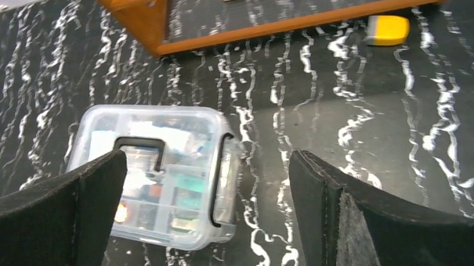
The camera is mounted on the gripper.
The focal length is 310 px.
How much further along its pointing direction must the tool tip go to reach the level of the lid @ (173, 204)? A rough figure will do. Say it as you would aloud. Seven centimetres.
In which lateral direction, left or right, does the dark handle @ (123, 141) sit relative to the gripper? Left.
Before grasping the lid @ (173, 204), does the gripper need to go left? Yes.
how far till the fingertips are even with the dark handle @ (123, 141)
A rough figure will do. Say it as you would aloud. Sixteen centimetres.
